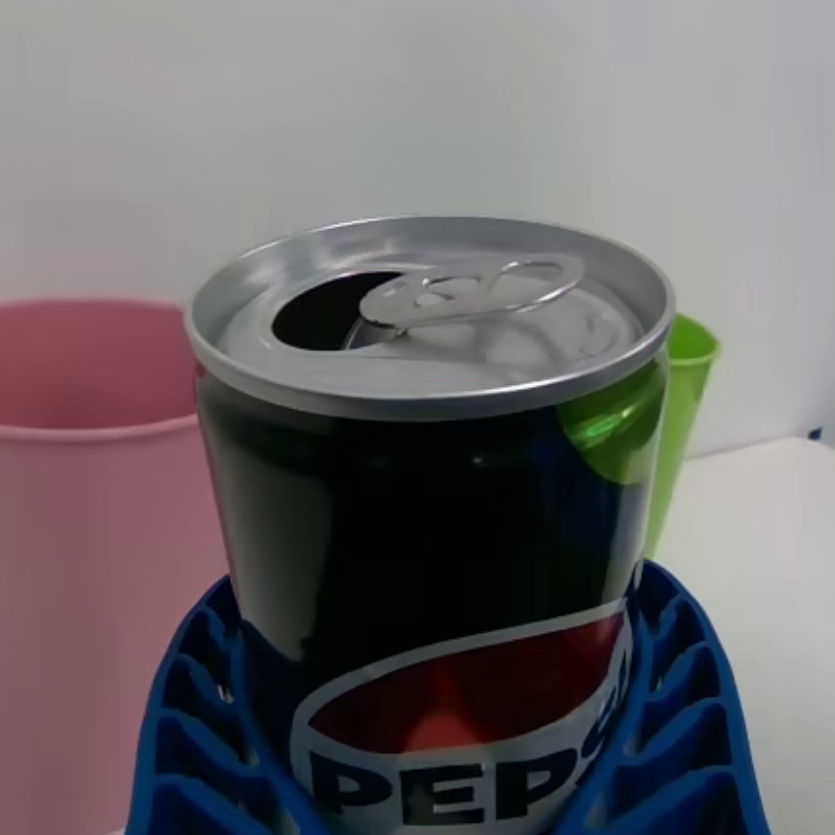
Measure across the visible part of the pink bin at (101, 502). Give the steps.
Real size: about 26.5 cm
Edge pixels: (107, 301), (107, 830)
Size in pixels = 830 - 301 = 529 px
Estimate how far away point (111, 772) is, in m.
0.352
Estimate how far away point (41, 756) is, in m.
0.338
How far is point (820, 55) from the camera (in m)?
0.707
